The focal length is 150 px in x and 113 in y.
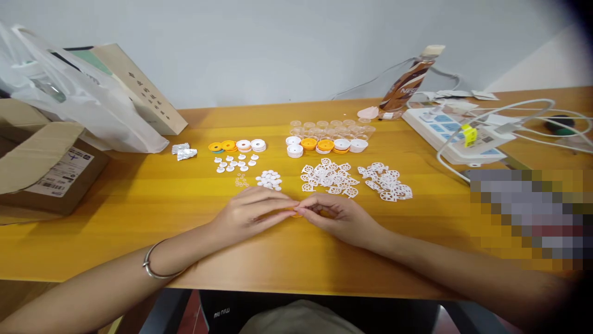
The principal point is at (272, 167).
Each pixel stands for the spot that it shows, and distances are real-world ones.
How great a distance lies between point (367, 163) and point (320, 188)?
12.8cm

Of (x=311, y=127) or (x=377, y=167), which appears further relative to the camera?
(x=311, y=127)

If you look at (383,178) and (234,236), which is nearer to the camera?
(234,236)

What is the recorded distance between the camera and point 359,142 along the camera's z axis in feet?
1.04

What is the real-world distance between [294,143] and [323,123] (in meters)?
0.10

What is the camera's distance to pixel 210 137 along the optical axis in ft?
1.33

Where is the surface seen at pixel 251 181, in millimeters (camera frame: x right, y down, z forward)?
(-42, 37, 294)

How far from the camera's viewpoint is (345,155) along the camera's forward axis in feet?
1.05

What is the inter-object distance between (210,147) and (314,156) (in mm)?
253

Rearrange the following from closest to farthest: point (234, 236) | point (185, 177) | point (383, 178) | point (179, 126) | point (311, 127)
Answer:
point (234, 236) → point (383, 178) → point (185, 177) → point (311, 127) → point (179, 126)

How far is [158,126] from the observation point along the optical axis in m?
0.39

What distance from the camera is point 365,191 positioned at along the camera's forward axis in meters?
0.26

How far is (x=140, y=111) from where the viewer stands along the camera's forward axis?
0.33 m

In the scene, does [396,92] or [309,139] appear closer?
[309,139]

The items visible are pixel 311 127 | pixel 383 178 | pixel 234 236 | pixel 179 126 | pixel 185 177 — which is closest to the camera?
pixel 234 236

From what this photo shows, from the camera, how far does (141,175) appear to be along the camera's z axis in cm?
33.2

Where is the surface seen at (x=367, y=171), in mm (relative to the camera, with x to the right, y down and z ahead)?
(184, 11, 282)

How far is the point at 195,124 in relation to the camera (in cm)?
45.1

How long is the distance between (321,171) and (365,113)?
0.30m

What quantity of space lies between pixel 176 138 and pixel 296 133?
0.34 m

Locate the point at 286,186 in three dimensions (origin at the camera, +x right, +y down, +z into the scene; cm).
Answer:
(2.7, 4.7, 27.7)

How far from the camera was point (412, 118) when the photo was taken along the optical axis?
363mm

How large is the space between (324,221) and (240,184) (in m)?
0.17
